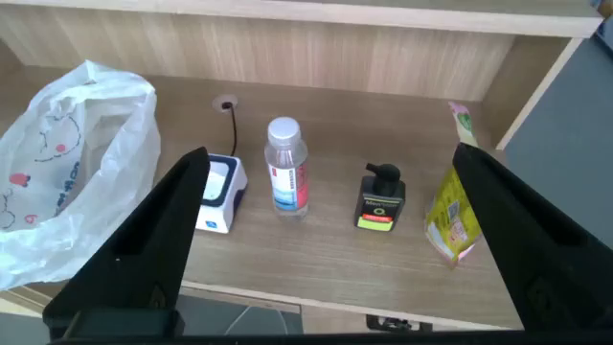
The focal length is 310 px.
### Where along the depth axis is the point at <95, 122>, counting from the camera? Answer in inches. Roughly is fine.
23 in.

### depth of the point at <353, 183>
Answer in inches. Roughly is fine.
22 in.

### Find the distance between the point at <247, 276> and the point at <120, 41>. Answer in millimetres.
625 mm.

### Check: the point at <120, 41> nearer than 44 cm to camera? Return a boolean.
False

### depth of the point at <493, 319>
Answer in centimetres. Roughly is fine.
42 cm.

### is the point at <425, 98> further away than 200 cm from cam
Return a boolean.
False

